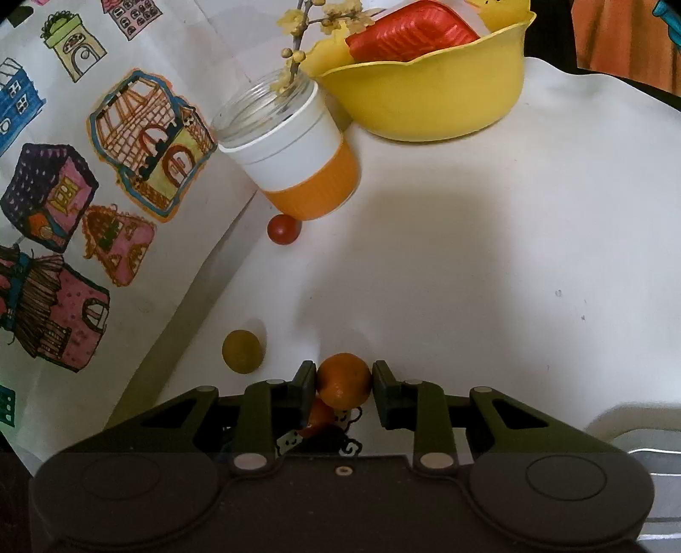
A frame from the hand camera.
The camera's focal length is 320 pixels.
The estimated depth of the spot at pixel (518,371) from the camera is 0.140 m.
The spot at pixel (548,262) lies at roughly 0.158 m from the camera.
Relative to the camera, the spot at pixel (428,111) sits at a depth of 0.197 m.
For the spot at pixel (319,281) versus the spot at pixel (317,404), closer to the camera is the spot at pixel (317,404).
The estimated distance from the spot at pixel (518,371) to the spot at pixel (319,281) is 0.144 m.
